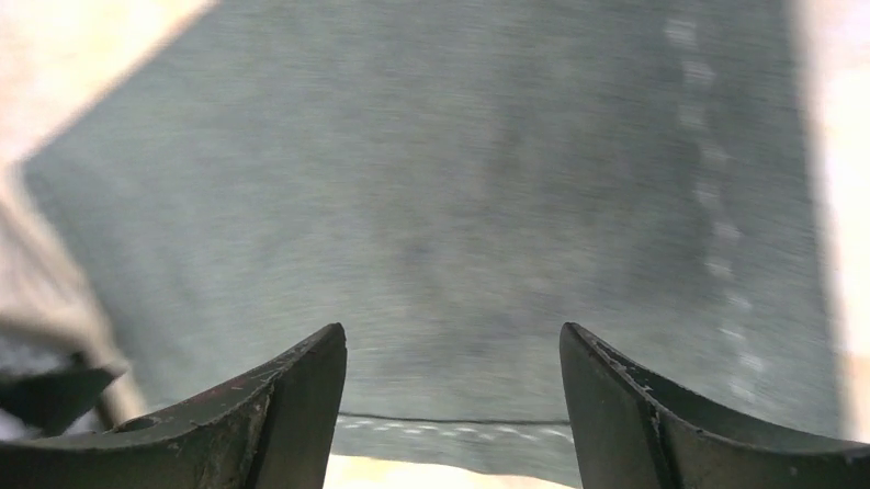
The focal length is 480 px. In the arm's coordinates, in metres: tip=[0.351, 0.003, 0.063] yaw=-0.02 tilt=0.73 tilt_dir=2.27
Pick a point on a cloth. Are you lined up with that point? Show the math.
Cloth: at (447, 174)
Spot straight below the gripper: (515, 283)
Error right in the image: about -0.031 m
Error up in the image: about 0.040 m
Image right, in the arm's axes = (cos(yaw), sin(yaw)) = (cos(-0.02), sin(-0.02)) = (1.000, -0.020)
Image up, in the arm's axes = (-sin(yaw), cos(yaw)) = (0.020, 1.000)
Move = error right * image right + error up * image up = -0.031 * (1.000, -0.020) + 0.040 * (0.020, 1.000) = (-0.030, 0.041) m
New position = tip + move = (0.351, 0.003) + (-0.030, 0.041) = (0.321, 0.044) m
Length of the move = sqrt((-0.030)^2 + 0.041^2) = 0.051 m
Lined up (within 0.02 m)? 0.051 >= 0.02, so no
